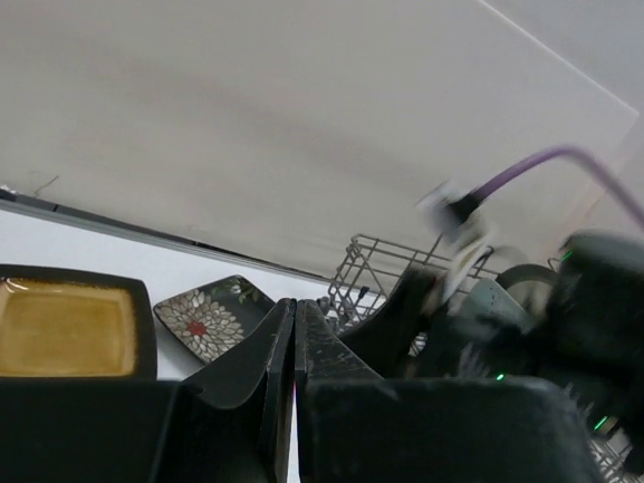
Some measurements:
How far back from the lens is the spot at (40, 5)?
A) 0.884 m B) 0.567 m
B) 0.567 m

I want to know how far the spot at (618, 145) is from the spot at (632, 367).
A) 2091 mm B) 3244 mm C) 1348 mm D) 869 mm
D) 869 mm

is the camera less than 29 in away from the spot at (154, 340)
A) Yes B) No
A) Yes

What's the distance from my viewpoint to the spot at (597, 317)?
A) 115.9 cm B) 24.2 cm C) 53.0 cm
B) 24.2 cm

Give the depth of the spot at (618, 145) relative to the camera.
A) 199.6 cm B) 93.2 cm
B) 93.2 cm

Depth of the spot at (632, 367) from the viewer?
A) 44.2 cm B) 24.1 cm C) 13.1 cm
B) 24.1 cm

